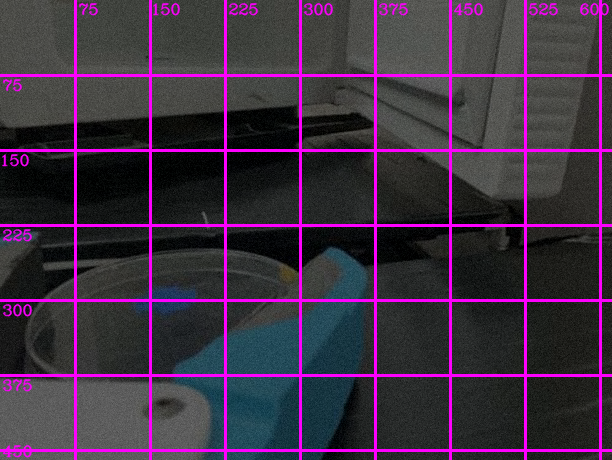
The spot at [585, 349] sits 18.7 cm from the camera.
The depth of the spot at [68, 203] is 33.3 cm.
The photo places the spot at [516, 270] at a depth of 24.7 cm.
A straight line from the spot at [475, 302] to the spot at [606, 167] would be 18.6 cm long.
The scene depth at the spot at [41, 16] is 32.4 cm.
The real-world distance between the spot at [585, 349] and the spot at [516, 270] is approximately 6.4 cm.
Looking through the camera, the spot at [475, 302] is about 21.6 cm away.
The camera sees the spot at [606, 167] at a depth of 33.7 cm.
